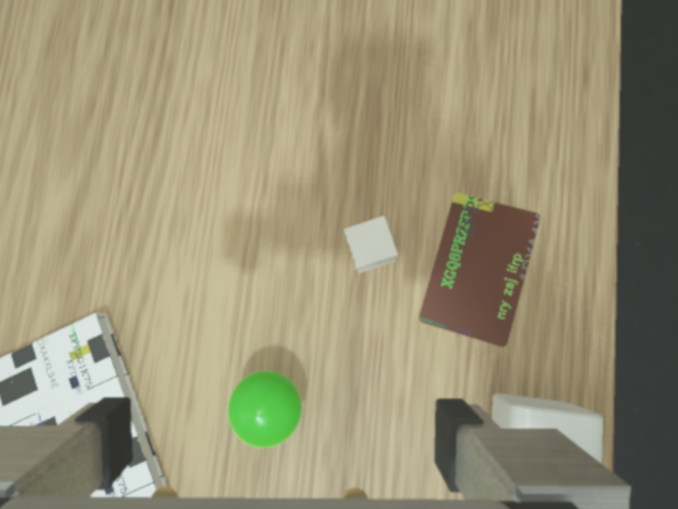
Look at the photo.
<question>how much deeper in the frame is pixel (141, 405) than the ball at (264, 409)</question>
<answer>About 4.6 centimeters.</answer>
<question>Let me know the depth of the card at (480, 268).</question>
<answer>About 26.4 centimeters.</answer>
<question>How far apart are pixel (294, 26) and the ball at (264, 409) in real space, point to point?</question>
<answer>They're about 26.0 centimeters apart.</answer>
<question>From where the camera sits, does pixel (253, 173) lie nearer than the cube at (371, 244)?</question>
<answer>nope</answer>
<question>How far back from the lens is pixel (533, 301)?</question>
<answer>That's 25.9 centimeters.</answer>
